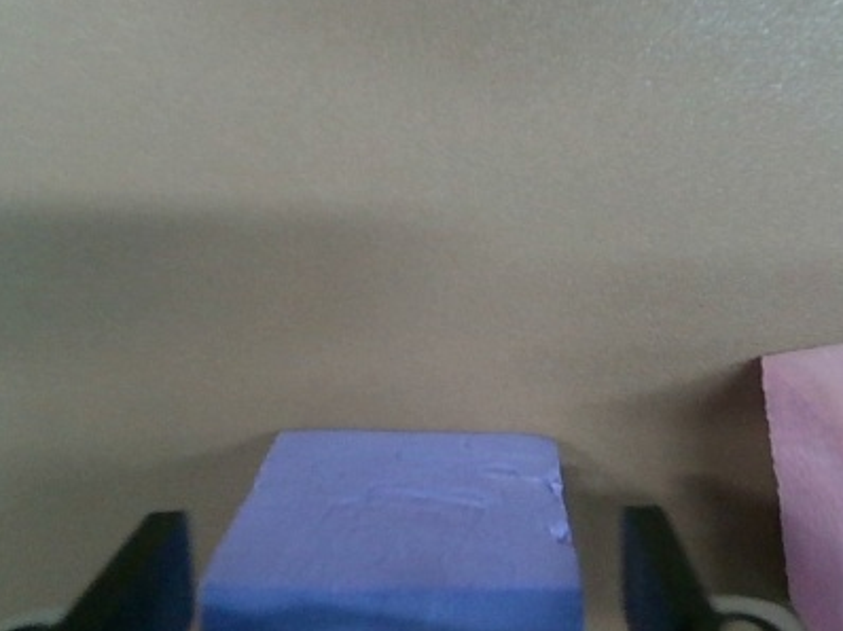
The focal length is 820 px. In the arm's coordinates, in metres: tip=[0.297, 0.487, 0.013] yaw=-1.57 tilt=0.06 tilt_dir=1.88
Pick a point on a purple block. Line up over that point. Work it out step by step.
Purple block: at (395, 574)
Where the gripper would land: (408, 526)
Error right in the picture ≈ 0.001 m
Error up in the picture ≈ 0.009 m (measured parallel to the ground, though from here the point appears below the landing spot)
Picture right, in the arm's axes = (cos(yaw), sin(yaw)) = (cos(-1.57), sin(-1.57)) = (0.001, -1.000)
Picture up, in the arm's axes = (-sin(yaw), cos(yaw)) = (1.000, 0.001)
Move = error right × picture right + error up × picture up = 0.001 × (0.001, -1.000) + 0.009 × (1.000, 0.001) = (0.009, -0.001) m
New position = tip + move = (0.297, 0.487) + (0.009, -0.001) = (0.306, 0.486) m
Length of the move = √(0.009² + (-0.001)²) = 0.009 m
Lined up before moving (within 0.02 m)? 0.009 < 0.02, so yes
